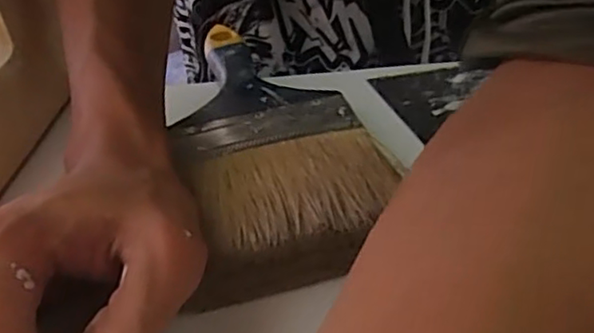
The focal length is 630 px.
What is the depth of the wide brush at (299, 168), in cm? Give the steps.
Edges: (220, 25), (220, 308)
Physical size parallel to the image plane ≈ 14.8 cm
Apparent size = 308 - 25 = 283 px
Distance = focal length · physical size / apparent size = 630 · 14.8 / 283 = 32.9 cm
